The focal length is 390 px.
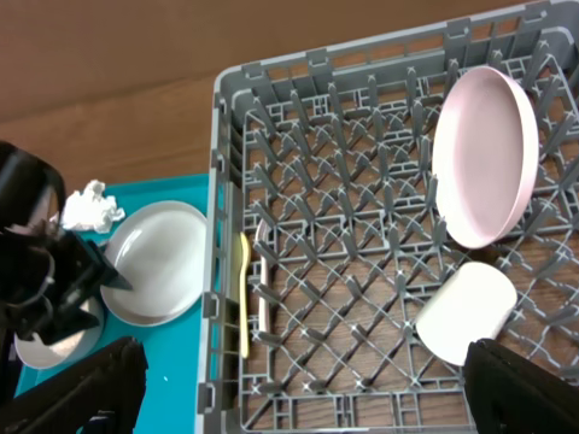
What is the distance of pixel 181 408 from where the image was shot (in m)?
0.499

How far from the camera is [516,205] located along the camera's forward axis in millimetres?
323

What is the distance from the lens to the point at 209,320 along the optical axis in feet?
1.424

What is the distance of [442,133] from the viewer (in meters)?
0.466

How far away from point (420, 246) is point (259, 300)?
0.211 metres

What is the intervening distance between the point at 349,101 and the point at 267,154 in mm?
154

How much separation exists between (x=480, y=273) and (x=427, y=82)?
32.1 centimetres

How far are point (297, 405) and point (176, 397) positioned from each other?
0.161 metres

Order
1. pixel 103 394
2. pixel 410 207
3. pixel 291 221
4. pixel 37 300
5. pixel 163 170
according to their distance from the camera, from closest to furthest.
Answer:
pixel 103 394
pixel 37 300
pixel 410 207
pixel 291 221
pixel 163 170

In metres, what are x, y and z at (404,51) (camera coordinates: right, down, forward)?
(0.161, -0.231, 0.536)

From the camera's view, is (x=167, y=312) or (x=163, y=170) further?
(x=163, y=170)

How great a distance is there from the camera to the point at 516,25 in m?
0.498

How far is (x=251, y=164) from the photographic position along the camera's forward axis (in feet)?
1.978

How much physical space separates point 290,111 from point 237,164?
0.125 metres

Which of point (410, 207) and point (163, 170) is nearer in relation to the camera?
point (410, 207)

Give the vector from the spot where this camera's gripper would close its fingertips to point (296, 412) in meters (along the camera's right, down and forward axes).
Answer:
(0.005, 0.194, 0.360)

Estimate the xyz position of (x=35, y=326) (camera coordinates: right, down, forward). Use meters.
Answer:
(-0.250, 0.108, 0.393)

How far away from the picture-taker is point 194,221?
59.9 cm

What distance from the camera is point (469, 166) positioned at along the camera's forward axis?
1.410 feet

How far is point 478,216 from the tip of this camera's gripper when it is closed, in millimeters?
369

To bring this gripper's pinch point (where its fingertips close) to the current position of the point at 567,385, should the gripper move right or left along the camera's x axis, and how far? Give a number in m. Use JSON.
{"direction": "right", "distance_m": 0.045}

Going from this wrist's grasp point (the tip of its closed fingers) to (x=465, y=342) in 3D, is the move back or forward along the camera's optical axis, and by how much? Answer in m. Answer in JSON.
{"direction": "forward", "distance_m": 0.272}

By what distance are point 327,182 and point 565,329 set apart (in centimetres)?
33.2

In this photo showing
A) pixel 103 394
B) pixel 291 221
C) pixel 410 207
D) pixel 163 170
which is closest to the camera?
pixel 103 394

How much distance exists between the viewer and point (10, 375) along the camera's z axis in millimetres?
575

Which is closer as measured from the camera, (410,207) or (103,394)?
(103,394)

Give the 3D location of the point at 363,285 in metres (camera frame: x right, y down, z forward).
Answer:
(0.093, 0.085, 0.484)
